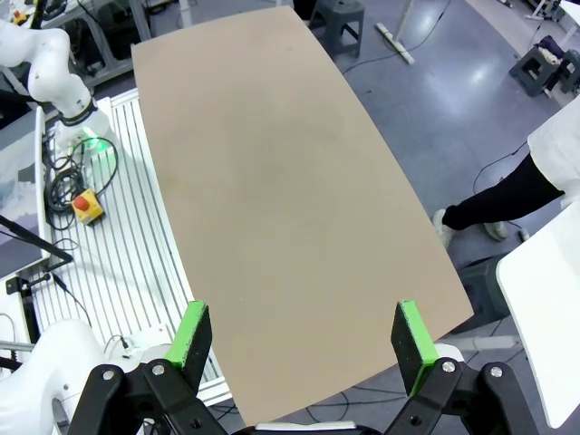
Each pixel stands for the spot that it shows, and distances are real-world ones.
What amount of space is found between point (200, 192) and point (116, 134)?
1.561 feet

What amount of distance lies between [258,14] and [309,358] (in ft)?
3.663

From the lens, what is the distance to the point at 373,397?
4.710 feet

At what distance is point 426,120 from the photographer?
2.030 m

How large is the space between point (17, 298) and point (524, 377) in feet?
8.104

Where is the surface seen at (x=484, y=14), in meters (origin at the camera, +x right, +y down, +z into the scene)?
(2.192, -2.389, 2.712)

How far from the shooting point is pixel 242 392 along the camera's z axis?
24.65 inches

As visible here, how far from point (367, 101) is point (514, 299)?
1661 millimetres

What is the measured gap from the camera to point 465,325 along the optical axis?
1.439 m

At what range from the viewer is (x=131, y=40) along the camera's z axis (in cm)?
190.0

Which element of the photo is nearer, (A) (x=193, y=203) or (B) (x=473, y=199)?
(A) (x=193, y=203)

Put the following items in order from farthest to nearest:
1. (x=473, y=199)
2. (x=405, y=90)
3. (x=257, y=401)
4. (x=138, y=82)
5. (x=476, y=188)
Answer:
(x=405, y=90) > (x=476, y=188) > (x=473, y=199) > (x=138, y=82) > (x=257, y=401)

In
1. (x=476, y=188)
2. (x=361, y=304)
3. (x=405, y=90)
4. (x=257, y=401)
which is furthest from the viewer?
(x=405, y=90)

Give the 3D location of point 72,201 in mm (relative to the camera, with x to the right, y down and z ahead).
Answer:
(-617, -66, 782)

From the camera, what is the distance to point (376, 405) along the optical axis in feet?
4.668

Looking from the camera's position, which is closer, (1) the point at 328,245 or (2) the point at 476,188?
(1) the point at 328,245

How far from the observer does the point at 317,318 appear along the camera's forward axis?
0.691 meters

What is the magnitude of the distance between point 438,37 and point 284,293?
2825 mm

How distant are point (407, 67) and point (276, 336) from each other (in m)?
2.293

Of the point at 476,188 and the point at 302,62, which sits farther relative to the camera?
the point at 476,188

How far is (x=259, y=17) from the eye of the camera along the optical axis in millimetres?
1006

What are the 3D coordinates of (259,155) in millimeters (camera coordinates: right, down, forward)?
(-81, -175, 812)

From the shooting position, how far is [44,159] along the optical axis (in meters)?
0.902
